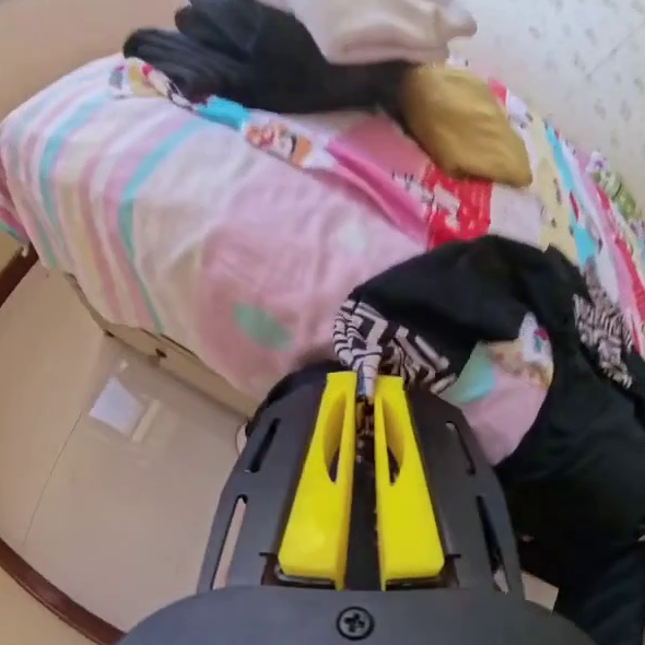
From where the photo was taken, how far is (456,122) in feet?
1.43

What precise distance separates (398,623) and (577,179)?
139.9 cm

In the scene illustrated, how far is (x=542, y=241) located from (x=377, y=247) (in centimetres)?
39.5

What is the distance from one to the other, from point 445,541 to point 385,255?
8.24 inches

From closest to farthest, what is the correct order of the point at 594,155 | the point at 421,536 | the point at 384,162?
the point at 421,536, the point at 384,162, the point at 594,155

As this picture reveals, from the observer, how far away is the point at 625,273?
2.148 ft

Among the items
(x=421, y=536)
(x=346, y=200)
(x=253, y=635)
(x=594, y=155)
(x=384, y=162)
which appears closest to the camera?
(x=253, y=635)

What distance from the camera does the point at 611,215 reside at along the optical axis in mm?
929

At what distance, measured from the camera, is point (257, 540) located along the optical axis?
0.195ft

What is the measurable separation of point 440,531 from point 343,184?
0.26 meters

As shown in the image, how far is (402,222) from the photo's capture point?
0.26 metres

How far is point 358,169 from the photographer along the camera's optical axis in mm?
268

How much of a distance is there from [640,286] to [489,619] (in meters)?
1.21

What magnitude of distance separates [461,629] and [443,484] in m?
0.04

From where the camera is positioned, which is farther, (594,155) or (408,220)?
(594,155)

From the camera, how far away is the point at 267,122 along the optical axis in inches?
11.89

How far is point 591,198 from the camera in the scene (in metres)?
0.86

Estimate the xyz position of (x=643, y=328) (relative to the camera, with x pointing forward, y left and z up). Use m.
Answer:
(0.551, -0.864, 0.035)

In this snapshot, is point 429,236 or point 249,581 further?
point 429,236

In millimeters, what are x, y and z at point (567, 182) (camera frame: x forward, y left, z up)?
(744, -745, 495)

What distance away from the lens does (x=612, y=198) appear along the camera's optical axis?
3.446 feet

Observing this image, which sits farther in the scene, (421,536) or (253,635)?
(421,536)

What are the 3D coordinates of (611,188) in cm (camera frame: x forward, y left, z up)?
(104.3, -137.4, 76.7)
